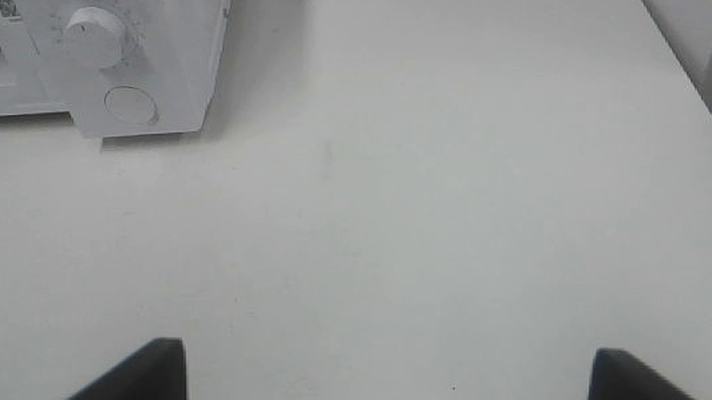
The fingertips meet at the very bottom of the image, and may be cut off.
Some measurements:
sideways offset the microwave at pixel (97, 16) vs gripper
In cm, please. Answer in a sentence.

It's 18.4 centimeters to the left.

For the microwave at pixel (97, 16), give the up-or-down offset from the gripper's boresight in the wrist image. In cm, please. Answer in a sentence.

Go 3.7 centimeters up.

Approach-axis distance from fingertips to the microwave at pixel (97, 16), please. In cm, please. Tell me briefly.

The microwave at pixel (97, 16): 35.4 centimeters.

